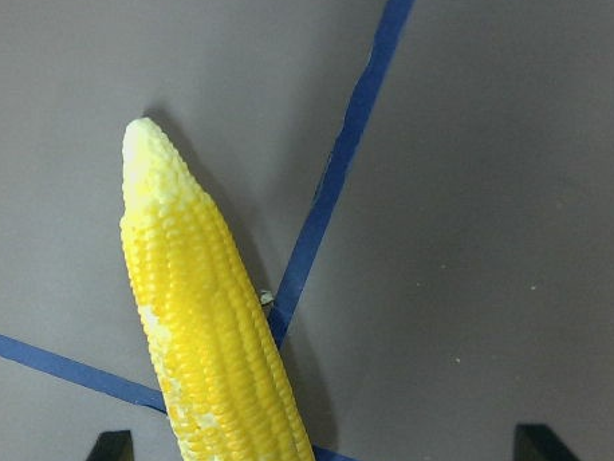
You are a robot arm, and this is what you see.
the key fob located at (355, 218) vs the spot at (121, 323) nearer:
Not in frame
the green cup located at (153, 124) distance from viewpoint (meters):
Can't see any green cup
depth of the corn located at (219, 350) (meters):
0.242
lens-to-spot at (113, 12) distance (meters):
0.260
